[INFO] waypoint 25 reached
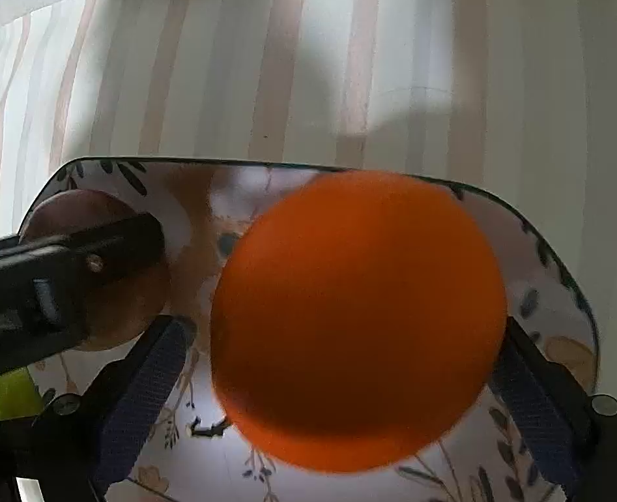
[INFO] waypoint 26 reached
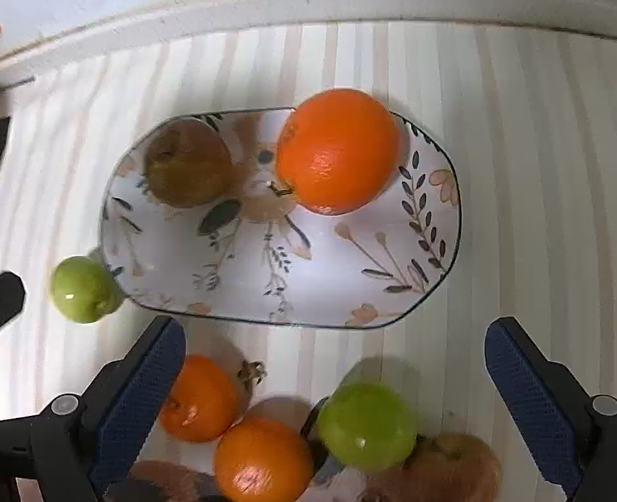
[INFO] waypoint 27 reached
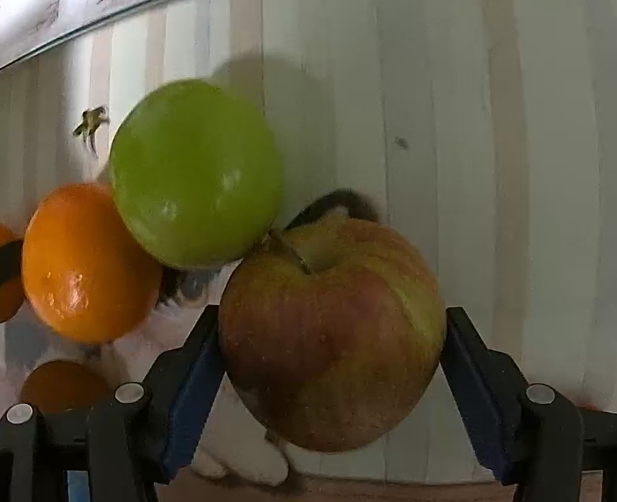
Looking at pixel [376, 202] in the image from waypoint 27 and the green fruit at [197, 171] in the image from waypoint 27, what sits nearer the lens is the green fruit at [197, 171] in the image from waypoint 27.
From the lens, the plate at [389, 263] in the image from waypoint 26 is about 27.5 cm away.
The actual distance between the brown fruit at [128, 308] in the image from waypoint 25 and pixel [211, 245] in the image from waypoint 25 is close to 4.5 cm.
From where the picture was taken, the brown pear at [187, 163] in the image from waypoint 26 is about 26.0 cm away.
